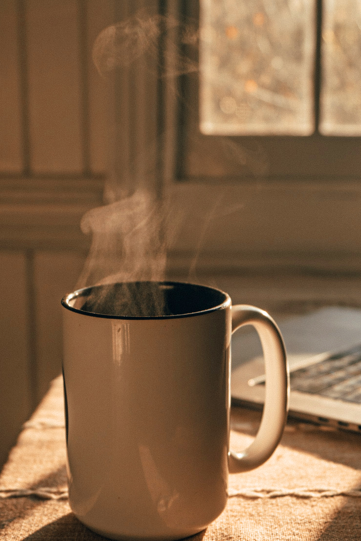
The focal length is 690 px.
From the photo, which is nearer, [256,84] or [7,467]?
[7,467]

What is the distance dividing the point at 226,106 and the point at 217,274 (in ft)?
1.29

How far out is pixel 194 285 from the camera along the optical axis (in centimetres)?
53

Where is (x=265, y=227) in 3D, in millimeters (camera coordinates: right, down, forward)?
(176, -91, 1429)

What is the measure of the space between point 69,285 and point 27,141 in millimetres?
314

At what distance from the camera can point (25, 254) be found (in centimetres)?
150

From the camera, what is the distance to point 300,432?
0.67 m

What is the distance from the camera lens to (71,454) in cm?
50

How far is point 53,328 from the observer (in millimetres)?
1536

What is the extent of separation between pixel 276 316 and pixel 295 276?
313 mm

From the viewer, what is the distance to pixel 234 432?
0.66m

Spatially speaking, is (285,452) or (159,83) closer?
(285,452)

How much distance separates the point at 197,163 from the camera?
1.48 metres

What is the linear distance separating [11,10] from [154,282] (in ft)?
3.47

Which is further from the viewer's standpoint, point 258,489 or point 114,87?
point 114,87

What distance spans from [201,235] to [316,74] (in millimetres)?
426

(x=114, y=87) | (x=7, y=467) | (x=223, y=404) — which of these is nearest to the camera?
(x=223, y=404)

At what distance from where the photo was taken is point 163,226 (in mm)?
1417

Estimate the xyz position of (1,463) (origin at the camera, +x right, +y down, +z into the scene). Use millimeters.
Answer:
(-385, 408, 1630)

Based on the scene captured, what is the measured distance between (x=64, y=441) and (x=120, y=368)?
0.21 meters

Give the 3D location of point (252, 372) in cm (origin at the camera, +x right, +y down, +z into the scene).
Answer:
(8, 11, 76)

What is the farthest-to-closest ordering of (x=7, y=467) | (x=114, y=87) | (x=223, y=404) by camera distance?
(x=114, y=87)
(x=7, y=467)
(x=223, y=404)

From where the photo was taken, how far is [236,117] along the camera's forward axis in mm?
1488
